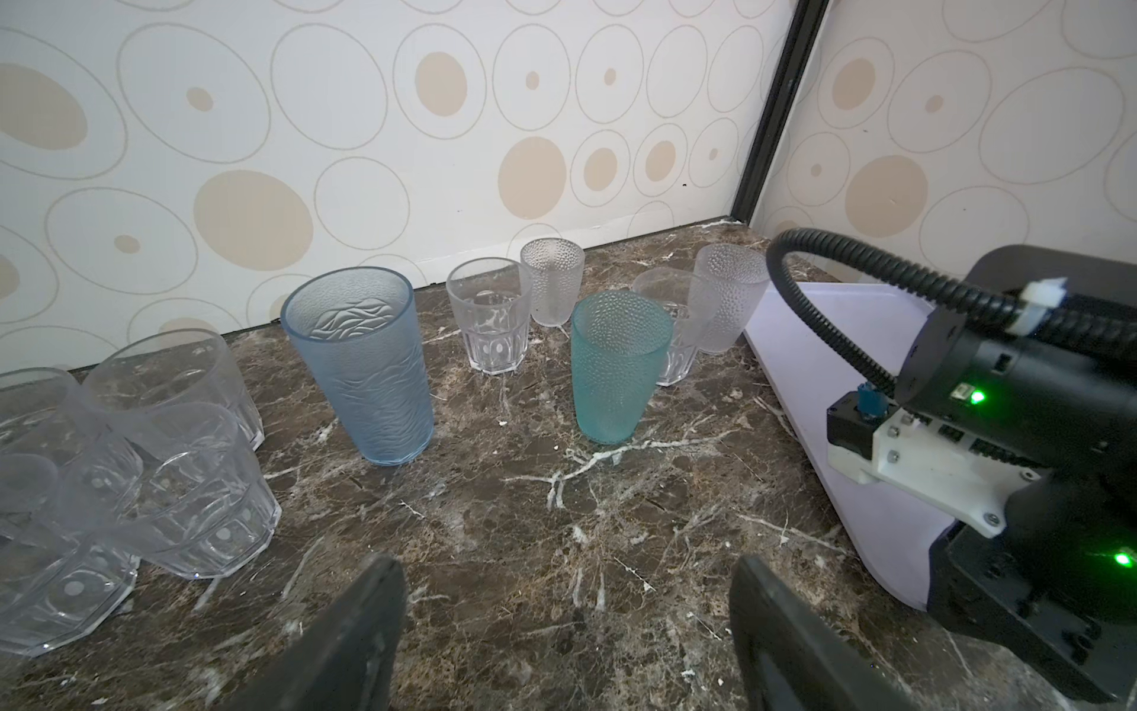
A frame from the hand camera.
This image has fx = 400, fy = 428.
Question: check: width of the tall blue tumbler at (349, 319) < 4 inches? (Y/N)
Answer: Y

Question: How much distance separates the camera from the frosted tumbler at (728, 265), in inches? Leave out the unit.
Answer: 17.2

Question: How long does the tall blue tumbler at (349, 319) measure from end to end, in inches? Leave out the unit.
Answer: 5.8

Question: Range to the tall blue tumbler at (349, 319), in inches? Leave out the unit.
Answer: 12.3

